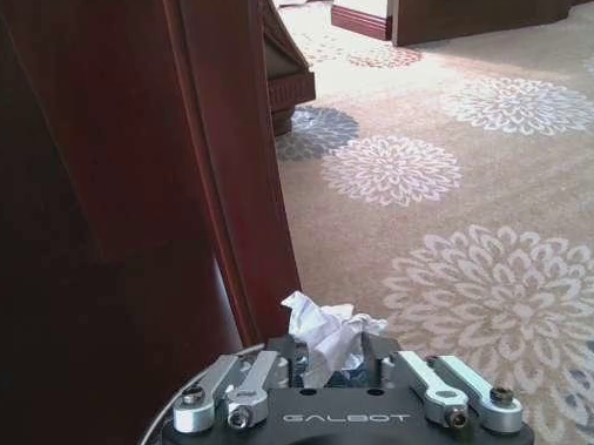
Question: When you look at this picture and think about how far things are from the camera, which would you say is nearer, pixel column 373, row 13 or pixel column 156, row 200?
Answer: pixel column 156, row 200

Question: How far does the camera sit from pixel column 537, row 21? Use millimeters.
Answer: approximately 1942 mm

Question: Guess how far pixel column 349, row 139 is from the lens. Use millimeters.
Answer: approximately 1203 mm

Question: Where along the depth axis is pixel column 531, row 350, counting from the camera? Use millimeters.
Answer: approximately 633 mm

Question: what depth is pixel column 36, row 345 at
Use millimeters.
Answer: approximately 621 mm

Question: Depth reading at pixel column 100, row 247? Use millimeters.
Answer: approximately 733 mm

